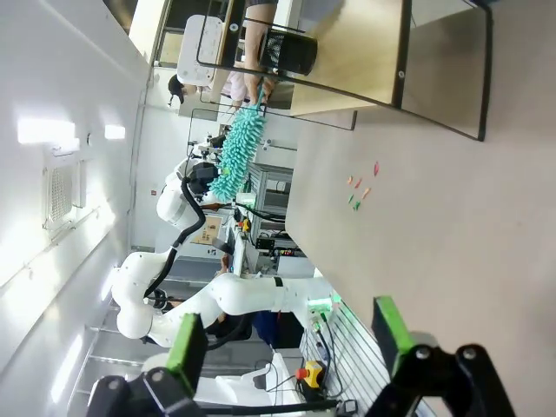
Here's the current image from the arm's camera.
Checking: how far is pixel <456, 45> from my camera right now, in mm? 415 mm
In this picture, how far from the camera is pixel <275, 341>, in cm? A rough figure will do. 221 cm
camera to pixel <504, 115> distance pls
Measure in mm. 325 mm
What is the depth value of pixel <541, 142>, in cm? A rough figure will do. 26 cm
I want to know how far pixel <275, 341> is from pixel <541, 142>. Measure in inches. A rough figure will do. 87 in
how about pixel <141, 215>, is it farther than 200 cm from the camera yes
